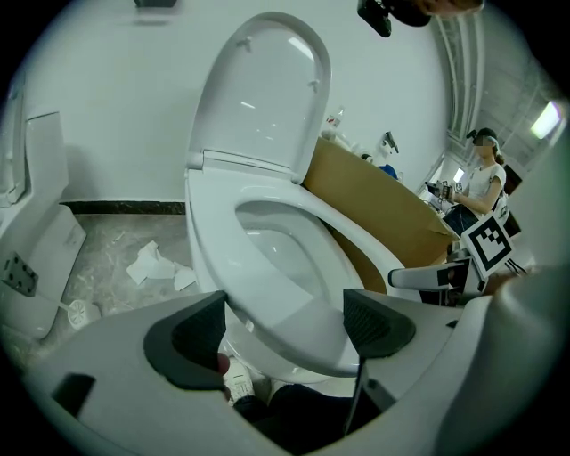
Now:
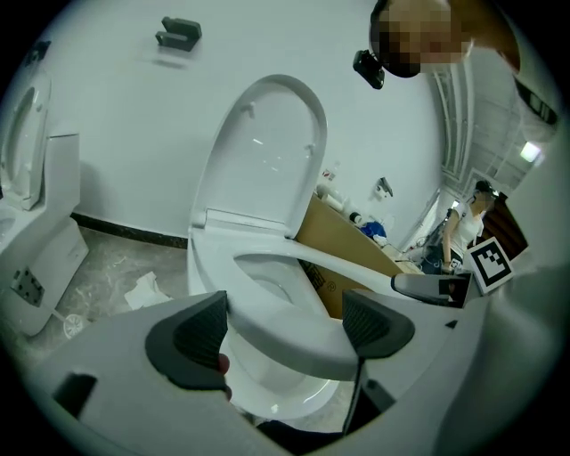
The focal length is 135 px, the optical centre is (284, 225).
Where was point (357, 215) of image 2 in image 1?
[368, 156]
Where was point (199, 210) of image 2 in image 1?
[194, 152]
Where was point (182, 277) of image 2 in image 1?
[184, 241]
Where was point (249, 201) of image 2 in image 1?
[251, 141]
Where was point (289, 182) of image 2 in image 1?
[293, 120]
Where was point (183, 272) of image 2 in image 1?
[185, 235]
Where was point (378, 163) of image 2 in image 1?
[384, 115]
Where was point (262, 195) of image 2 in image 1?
[264, 134]
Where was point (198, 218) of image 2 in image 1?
[194, 159]
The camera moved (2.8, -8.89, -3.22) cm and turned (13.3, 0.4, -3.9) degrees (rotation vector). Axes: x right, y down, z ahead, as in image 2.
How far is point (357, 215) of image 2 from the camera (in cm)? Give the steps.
Match in image 1: (368, 156)
Lens distortion: too large to triangulate
Depth by eye ≈ 50.1 cm
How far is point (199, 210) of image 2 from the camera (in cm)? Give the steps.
Match in image 1: (194, 152)
Lens distortion: too large to triangulate
Depth by eye ≈ 34.9 cm
